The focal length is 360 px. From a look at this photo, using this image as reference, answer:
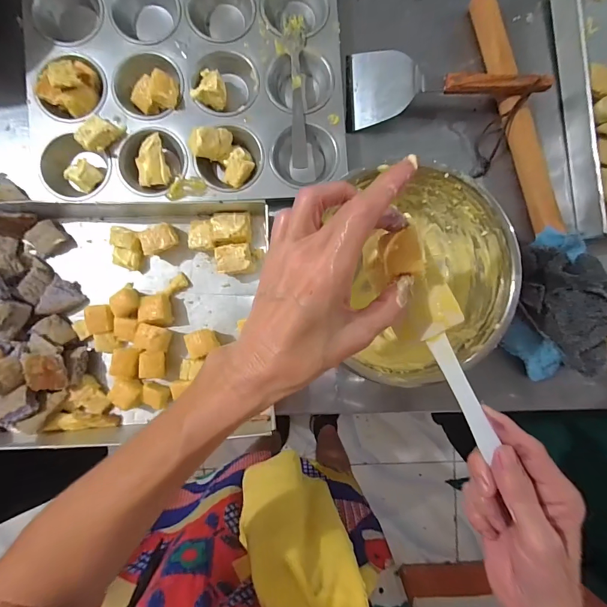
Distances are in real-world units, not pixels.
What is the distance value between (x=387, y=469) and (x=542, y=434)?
2.210 ft

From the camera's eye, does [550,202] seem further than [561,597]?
Yes

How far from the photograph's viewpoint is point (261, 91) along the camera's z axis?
381 millimetres

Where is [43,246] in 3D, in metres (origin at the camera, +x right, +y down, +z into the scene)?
(-0.280, -0.064, 0.394)

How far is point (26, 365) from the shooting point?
364 millimetres

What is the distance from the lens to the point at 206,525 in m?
0.498

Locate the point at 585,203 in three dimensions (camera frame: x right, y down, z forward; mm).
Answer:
(320, -115, 394)

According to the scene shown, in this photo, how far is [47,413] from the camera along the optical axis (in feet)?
1.233

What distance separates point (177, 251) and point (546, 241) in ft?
1.345

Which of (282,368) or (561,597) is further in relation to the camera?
(561,597)

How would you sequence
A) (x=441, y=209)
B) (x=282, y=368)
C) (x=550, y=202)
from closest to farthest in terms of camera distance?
(x=282, y=368) → (x=441, y=209) → (x=550, y=202)

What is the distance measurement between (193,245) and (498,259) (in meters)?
0.300

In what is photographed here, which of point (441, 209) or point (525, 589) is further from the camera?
point (441, 209)

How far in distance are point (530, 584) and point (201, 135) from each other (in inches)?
17.44

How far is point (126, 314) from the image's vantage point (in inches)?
15.19

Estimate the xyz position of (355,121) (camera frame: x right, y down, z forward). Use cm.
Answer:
(6.1, -21.0, 40.1)

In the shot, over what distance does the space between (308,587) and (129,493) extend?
9.16 inches

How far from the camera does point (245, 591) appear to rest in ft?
1.341

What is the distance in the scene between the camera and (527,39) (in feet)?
1.348

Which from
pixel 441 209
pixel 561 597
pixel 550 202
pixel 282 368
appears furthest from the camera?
pixel 550 202

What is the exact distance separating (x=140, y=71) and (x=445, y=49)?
350 millimetres

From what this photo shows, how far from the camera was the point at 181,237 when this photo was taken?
15.78 inches

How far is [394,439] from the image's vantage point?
1162 millimetres
